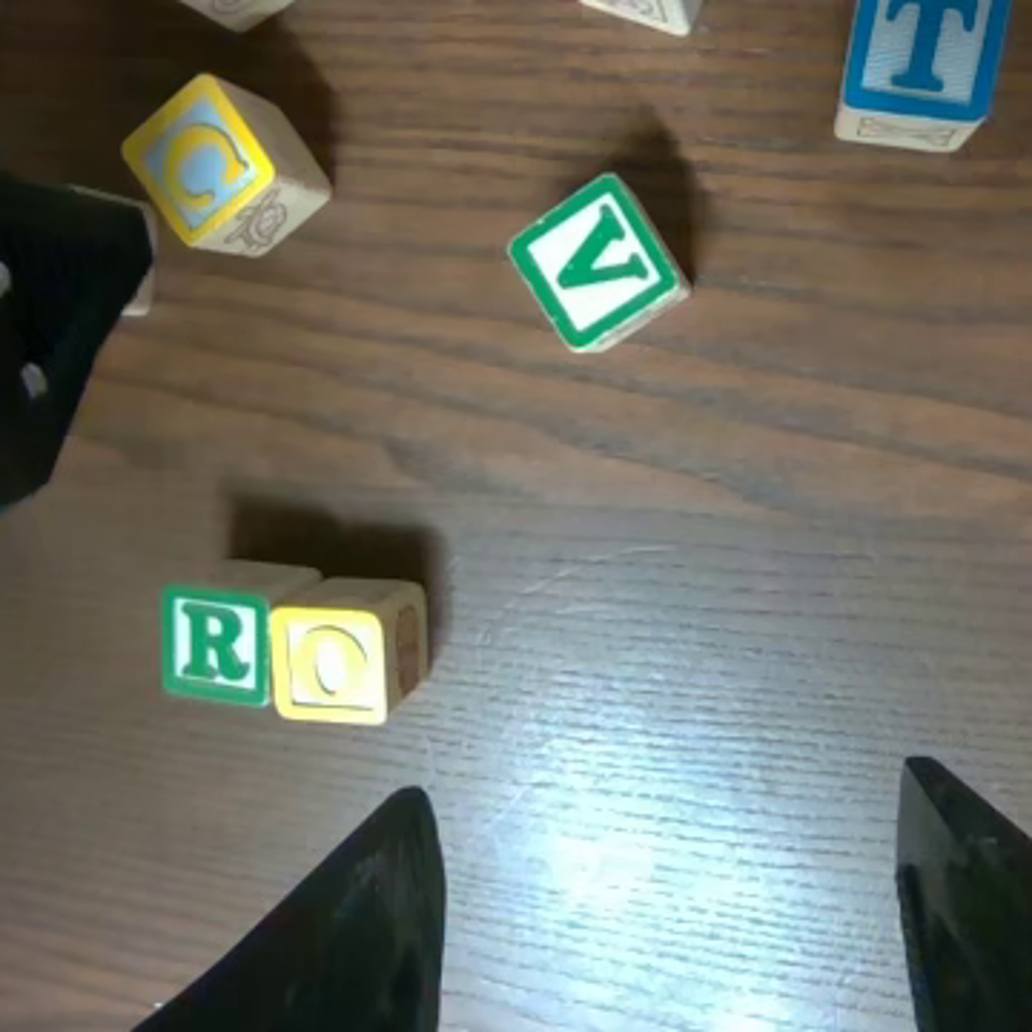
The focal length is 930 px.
the green block @ [589, 256] width:
3.1 cm.
